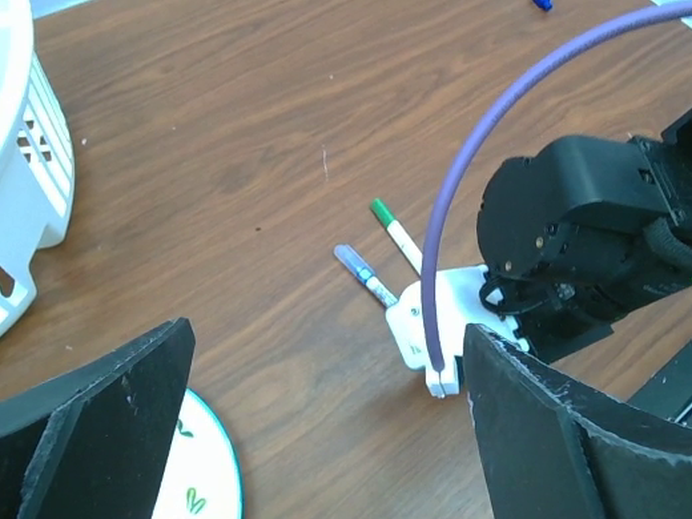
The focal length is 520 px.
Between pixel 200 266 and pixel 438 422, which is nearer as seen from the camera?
pixel 438 422

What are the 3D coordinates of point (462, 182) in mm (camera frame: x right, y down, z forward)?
(116, -76, 512)

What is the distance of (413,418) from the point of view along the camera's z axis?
0.404 meters

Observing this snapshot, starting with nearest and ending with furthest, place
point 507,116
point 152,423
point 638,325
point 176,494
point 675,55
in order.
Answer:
1. point 152,423
2. point 176,494
3. point 638,325
4. point 507,116
5. point 675,55

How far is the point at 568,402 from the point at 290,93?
1.706 ft

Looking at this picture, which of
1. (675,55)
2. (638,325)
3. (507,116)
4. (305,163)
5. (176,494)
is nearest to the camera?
(176,494)

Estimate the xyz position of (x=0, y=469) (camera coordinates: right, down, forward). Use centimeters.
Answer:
(-4.5, 2.7, 6.8)

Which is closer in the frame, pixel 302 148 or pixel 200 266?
pixel 200 266

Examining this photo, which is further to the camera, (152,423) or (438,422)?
(438,422)

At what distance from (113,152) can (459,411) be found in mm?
404

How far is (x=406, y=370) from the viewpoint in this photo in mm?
421

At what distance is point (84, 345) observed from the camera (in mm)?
419

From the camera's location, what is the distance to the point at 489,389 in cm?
12.1

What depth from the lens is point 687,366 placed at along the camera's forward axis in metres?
0.433

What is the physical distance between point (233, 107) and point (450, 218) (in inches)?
10.09

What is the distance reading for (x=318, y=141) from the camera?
52.8cm

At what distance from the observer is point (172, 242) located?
46.6 centimetres

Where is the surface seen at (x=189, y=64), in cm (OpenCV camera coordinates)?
(-17.4, -21.7, 57.3)

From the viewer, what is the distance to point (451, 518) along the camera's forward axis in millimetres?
372

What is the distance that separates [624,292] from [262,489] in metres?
0.275

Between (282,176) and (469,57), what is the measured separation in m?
0.275

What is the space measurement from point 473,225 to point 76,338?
0.358 m

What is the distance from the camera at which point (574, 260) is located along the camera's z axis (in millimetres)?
222
